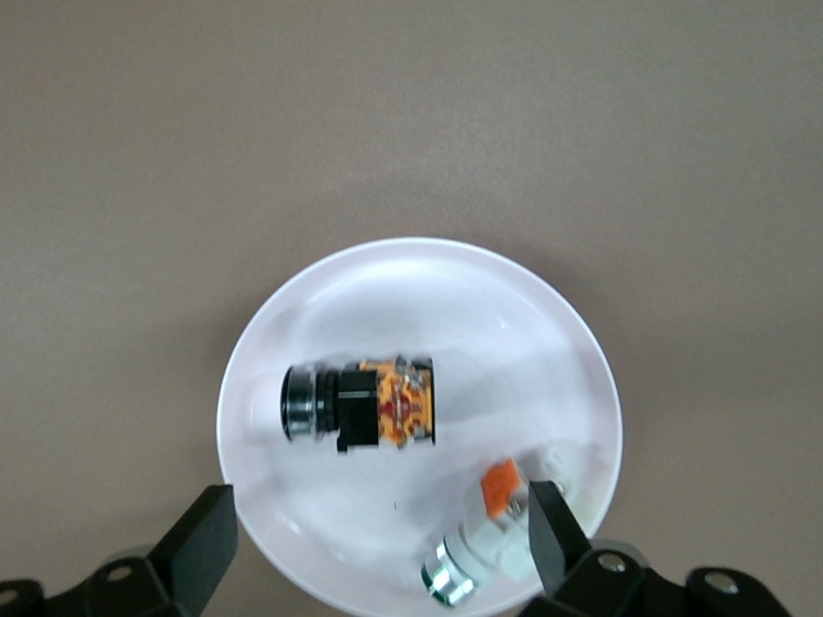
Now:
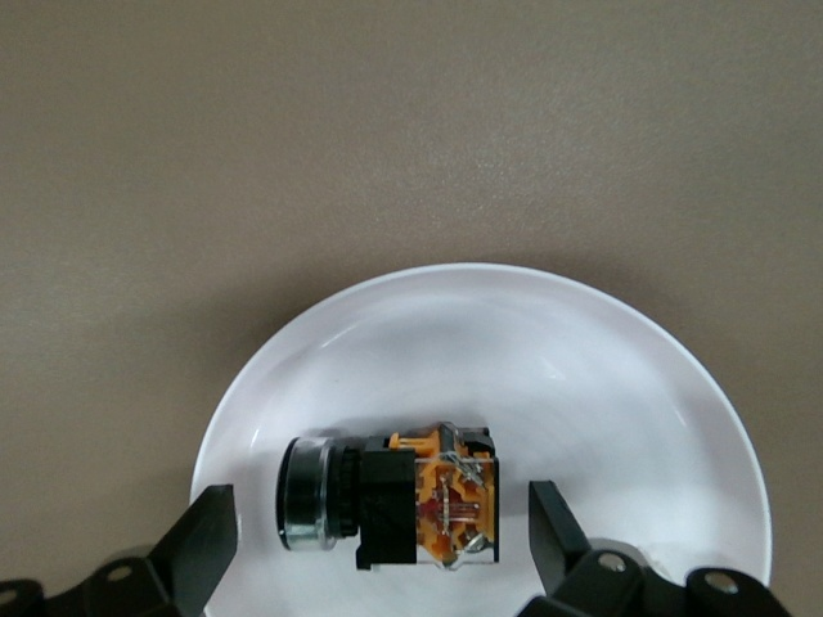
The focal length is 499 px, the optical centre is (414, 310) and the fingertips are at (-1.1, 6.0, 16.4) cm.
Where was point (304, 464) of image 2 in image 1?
[299, 383]
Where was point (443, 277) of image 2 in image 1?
[397, 248]
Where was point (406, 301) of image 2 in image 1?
[371, 266]
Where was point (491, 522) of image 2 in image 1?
[429, 416]
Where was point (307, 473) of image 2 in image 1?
[302, 389]
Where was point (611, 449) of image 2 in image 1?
[520, 374]
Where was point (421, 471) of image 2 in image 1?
[380, 382]
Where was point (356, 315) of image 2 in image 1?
[335, 277]
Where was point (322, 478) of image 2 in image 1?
[312, 393]
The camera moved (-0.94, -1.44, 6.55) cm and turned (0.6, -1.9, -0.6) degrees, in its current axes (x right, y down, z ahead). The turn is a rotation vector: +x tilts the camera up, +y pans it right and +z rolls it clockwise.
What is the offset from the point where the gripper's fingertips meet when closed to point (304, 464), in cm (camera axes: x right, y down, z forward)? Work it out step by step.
Match in image 1: (299, 383)
Lens distortion: small
Without the rotation = (299, 383) rotated by (-0.6, 1.9, 0.6) degrees = (315, 387)
Parallax in y = 387 - 464 = -77 px
Pixels from centre = 387 - 310 = 77 px
Depth = (focal length * move down - pixels from centre * move ahead) / parallax = (499 * (-1.44) - 77 * 6.55) / (-77) = (-718.56 - 504.35) / (-77) = -1222.91 / (-77) = 15.9 cm
Right of the camera = (x - centre x) * depth / focal length = (304 - 414) * 15.9 / 499 = -3.5 cm
Down from the camera = (y - centre y) * depth / focal length = (464 - 310) * 15.9 / 499 = 4.9 cm
Offset = (right, down, depth) - fingertips = (-3.5, 4.9, 15.9) - (-1.1, 6.0, 16.4) = (-2.4, -1.1, -0.5) cm
Between the fingers? maybe
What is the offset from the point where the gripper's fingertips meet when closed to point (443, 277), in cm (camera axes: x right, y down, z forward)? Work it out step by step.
Match in image 1: (397, 248)
Lens distortion: small
Without the rotation = (397, 248) rotated by (-0.6, 1.9, 0.6) degrees = (414, 253)
Parallax in x = 414 - 443 = -29 px
Pixels from centre = 414 - 414 = 0 px
Depth = (focal length * move right - pixels from centre * move ahead) / parallax = (499 * (-0.94) - 0 * 6.55) / (-29) = (-469.06 - 0) / (-29) = -469.06 / (-29) = 16.2 cm
Right of the camera = (x - centre x) * depth / focal length = (443 - 414) * 16.2 / 499 = 0.9 cm
Down from the camera = (y - centre y) * depth / focal length = (277 - 310) * 16.2 / 499 = -1.1 cm
Offset = (right, down, depth) - fingertips = (0.9, -1.1, 16.2) - (-1.1, 6.0, 16.4) = (2.0, -7.1, -0.2) cm
Between the fingers? no
